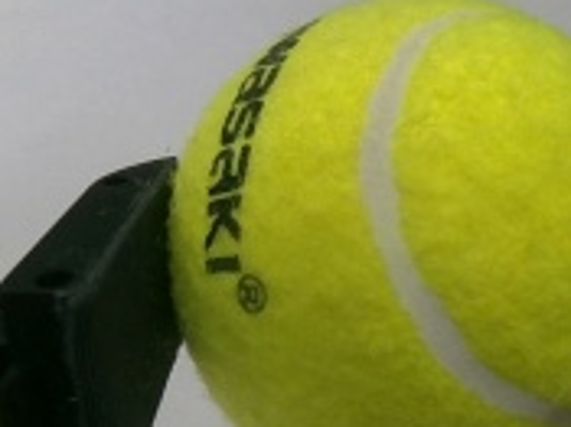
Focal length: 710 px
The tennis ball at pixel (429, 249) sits 7.3 cm from the camera.
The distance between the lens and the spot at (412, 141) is 7.5 cm.
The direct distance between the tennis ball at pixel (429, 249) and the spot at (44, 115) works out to 22.7 cm.
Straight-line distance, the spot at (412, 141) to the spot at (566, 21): 30.6 cm.
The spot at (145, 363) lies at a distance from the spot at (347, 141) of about 3.9 cm.
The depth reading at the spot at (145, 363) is 9.2 cm.
